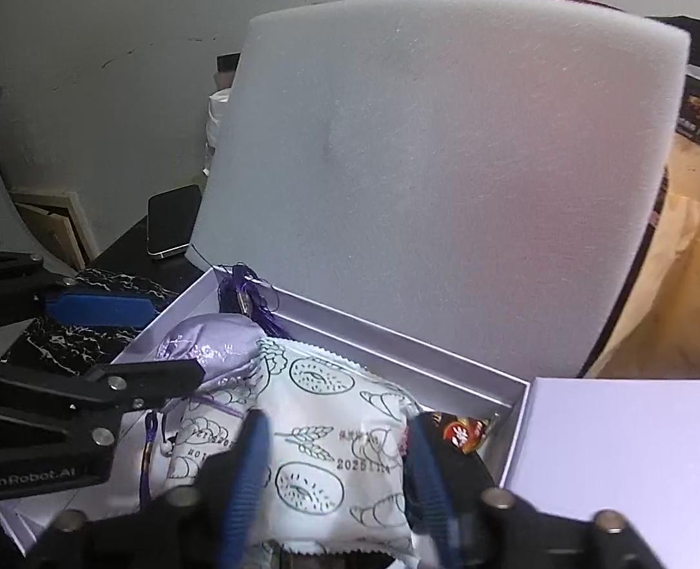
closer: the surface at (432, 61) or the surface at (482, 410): The surface at (432, 61).
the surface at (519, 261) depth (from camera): 0.180m.
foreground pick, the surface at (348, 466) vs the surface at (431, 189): The surface at (348, 466).
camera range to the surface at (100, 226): 0.725m.
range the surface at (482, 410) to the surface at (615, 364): 0.085m.
